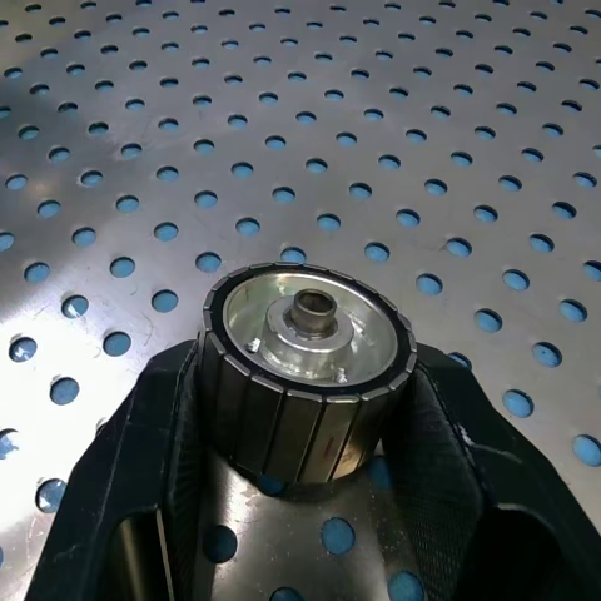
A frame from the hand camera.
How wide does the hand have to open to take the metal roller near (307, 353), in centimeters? 3.3
